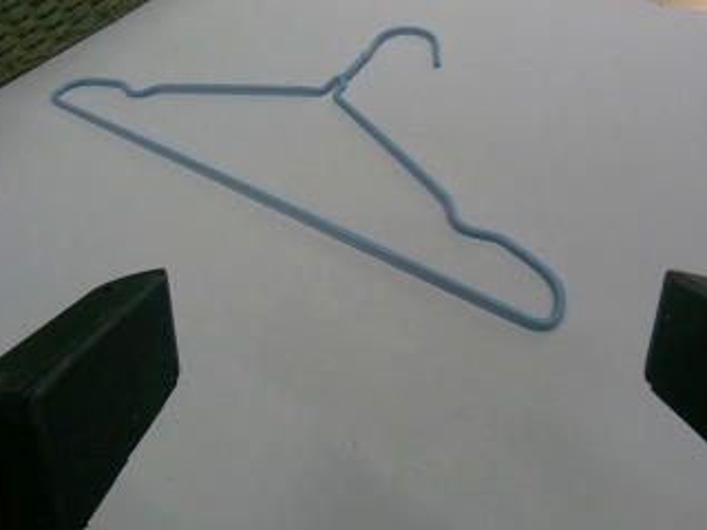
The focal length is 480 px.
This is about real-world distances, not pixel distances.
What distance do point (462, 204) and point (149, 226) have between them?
182mm

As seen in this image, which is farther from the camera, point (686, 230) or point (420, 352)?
point (686, 230)

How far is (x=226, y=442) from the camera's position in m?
0.20

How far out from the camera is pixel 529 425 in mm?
195

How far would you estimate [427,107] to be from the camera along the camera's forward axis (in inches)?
12.60

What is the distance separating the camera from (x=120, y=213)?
0.29m

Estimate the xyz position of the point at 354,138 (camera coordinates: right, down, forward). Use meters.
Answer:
(0.001, -0.082, 0.311)

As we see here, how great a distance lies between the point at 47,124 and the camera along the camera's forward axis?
0.35 m

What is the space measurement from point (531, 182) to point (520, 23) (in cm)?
17.0

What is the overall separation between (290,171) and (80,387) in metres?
0.25

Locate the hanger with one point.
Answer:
(305, 210)

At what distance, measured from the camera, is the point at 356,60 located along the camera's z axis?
35.6 cm

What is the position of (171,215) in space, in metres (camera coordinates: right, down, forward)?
(-0.108, -0.030, 0.288)

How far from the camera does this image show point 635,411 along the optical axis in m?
0.19

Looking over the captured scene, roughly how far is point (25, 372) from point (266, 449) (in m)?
0.16

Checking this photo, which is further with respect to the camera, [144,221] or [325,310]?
[144,221]

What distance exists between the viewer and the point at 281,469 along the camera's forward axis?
0.644 feet

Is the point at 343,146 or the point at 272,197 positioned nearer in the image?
the point at 272,197
